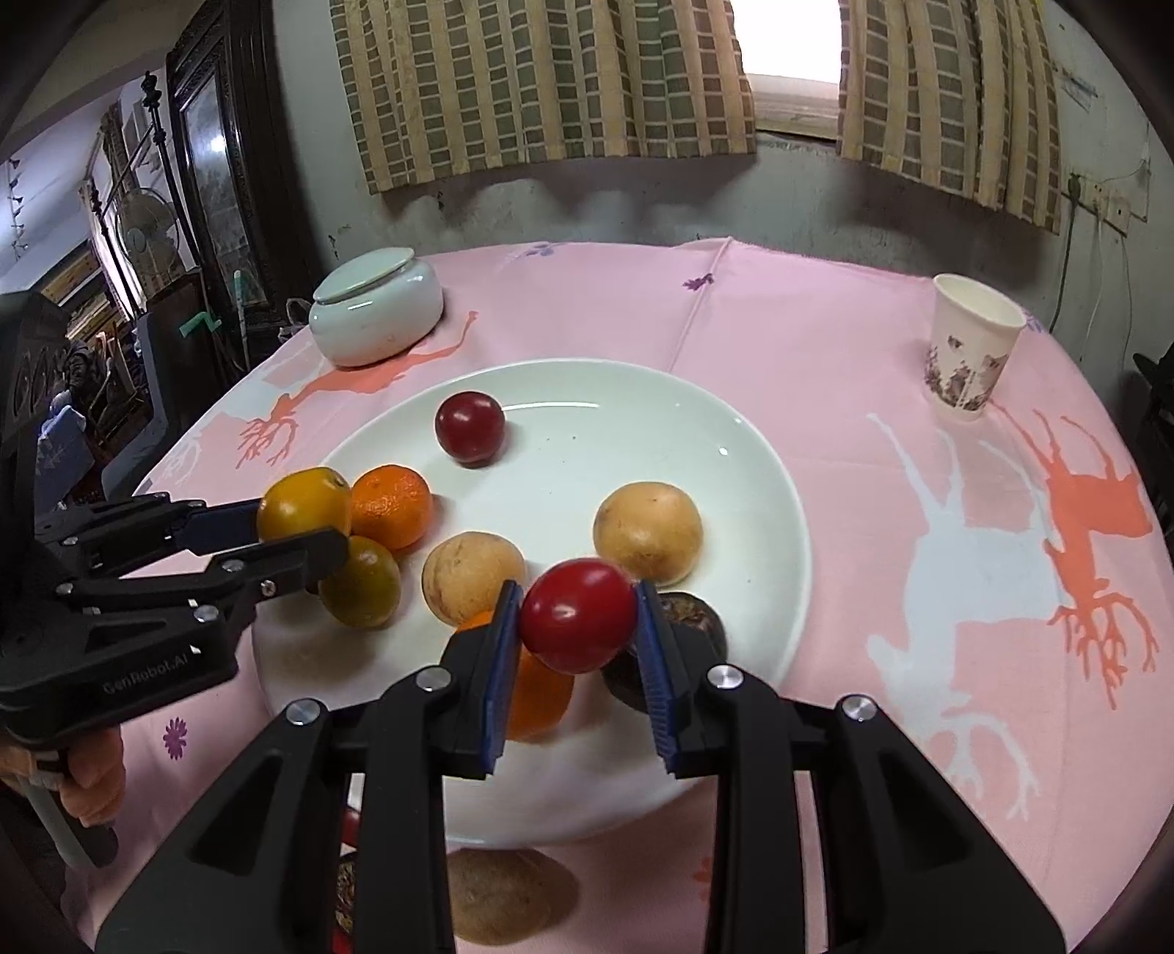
Under the rule 'ignore the large orange mandarin located at (389, 498) unless it is the nearer of it and the white jar to the lens', is the large orange mandarin located at (389, 498) ignored? Answer: no
If pixel size alone were used to judge real size, would that method overestimate or underestimate the paper cup relative to the white jar? Answer: overestimate
In a Ken Burns effect going from the paper cup to the red tomato located at (577, 617), does the view drift left or right? Answer: left
Suppose the white jar and the paper cup trade spots. Would the white jar then be the one farther left in the image? Answer: no
When rendering a z-buffer whose values increase with distance from the camera, which has the smaller value, the red tomato located at (577, 617) or the large orange mandarin located at (389, 498)? Answer: the red tomato
Suppose one were moved onto the camera's line of sight to the other, both keeping their distances. Which of the red tomato located at (577, 617) or the paper cup would do the blocking? Answer: the red tomato
